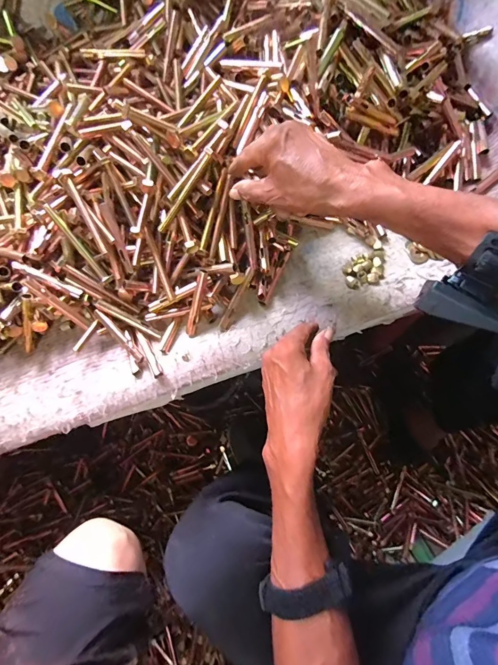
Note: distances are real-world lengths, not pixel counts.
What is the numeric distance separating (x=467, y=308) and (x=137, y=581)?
0.479 m

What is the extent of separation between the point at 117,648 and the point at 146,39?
774mm

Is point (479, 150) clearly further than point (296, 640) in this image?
Yes

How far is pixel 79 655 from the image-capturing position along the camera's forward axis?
1.138 ft

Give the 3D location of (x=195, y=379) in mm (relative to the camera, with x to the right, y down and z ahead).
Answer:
(-66, 58, 410)

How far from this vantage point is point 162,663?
2.172ft

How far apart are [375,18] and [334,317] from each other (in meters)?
0.391

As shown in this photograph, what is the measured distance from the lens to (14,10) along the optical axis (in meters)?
0.524

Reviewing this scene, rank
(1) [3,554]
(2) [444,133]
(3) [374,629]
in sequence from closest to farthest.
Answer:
(3) [374,629] < (2) [444,133] < (1) [3,554]

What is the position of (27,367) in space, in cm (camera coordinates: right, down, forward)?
(-28.7, 4.6, 43.4)

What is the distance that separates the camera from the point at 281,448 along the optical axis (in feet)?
1.005

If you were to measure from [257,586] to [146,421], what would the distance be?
553 millimetres

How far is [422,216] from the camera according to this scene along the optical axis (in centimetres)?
27.2

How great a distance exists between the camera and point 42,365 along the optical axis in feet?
1.419

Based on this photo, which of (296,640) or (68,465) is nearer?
(296,640)

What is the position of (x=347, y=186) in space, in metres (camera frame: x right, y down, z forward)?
(0.085, -0.126, 0.288)

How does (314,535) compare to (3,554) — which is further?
(3,554)

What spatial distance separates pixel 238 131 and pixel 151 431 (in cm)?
65.4

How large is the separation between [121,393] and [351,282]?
0.319 metres

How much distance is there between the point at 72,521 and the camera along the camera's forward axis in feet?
2.306

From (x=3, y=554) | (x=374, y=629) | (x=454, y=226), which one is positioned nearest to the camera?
(x=454, y=226)

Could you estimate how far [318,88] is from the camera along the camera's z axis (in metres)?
0.420

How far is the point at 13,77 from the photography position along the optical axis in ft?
1.589
